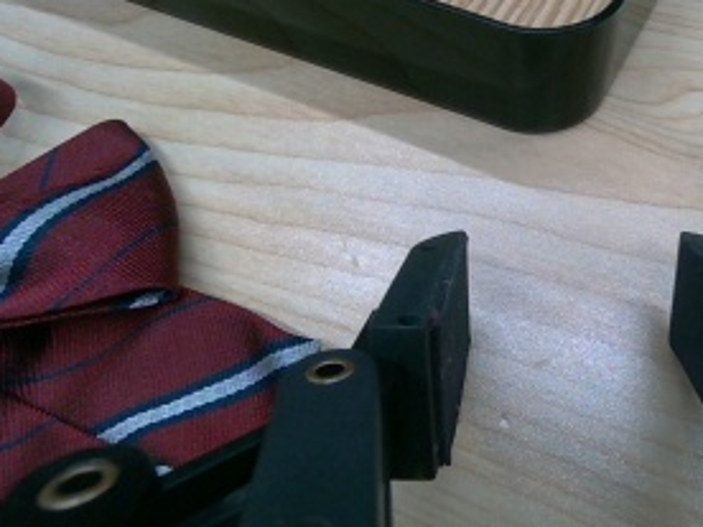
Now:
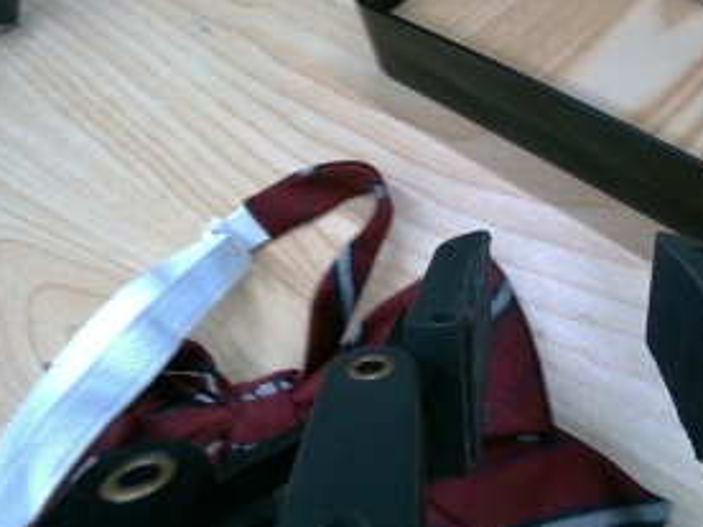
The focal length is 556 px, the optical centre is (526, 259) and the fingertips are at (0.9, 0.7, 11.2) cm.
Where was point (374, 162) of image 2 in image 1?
[4, 59]
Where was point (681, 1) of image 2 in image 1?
out of view
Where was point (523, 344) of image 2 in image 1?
[147, 208]
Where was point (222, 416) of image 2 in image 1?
out of view
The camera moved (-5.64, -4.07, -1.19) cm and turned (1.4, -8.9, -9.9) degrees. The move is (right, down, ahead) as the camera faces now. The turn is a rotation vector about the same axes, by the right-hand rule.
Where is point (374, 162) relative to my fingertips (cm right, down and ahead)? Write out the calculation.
Same point in image 1: (4, 59)
Lens distortion: small
Corrected for the turn = (4, 59) rotated by (-1.4, 8.9, 9.9) degrees = (184, 27)
Shift in x = 184 - 374 = -190 px
Pixels from centre = 184 - 526 = -342 px
Depth = (focal length * move right - pixels from centre * move ahead) / shift = (556 * (-5.64) - (-342) * (-1.19)) / (-190) = (-3135.84 - 406.98) / (-190) = -3542.82 / (-190) = 18.6 cm
Right of the camera = (x - centre x) * depth / focal length = (374 - 526) * 18.6 / 556 = -5.1 cm
Down from the camera = (y - centre y) * depth / focal length = (162 - 259) * 18.6 / 556 = -3.2 cm
Offset = (right, down, depth) - fingertips = (-5.1, -3.2, 18.6) - (0.9, 0.7, 11.2) = (-6.0, -3.9, 7.4) cm
Between the fingers? no
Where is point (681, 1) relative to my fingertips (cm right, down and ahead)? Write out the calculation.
Same point in image 1: out of view, so can't triangulate
Depth: about 20.5 cm
Right of the camera = (x - centre x) * depth / focal length = (681 - 526) * 20.5 / 556 = 5.7 cm
Down from the camera = (y - centre y) * depth / focal length = (1 - 259) * 20.5 / 556 = -9.5 cm
Offset = (right, down, depth) - fingertips = (5.7, -9.5, 20.5) - (0.9, 0.7, 11.2) = (4.8, -10.2, 9.3) cm
Between the fingers? no
